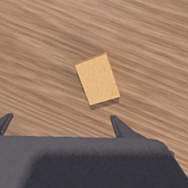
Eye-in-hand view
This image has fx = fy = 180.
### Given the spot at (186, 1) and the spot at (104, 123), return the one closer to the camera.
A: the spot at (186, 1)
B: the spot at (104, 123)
A

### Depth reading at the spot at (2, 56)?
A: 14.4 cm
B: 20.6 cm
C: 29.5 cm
C

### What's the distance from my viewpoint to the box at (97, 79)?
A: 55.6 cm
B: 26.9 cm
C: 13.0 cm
B

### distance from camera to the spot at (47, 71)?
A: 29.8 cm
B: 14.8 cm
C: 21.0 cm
A

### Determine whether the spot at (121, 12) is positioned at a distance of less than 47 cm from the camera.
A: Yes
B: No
A

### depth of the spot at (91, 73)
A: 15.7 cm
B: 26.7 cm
B

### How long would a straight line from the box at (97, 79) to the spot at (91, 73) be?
1.2 cm

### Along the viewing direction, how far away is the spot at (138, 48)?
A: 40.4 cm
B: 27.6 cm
B

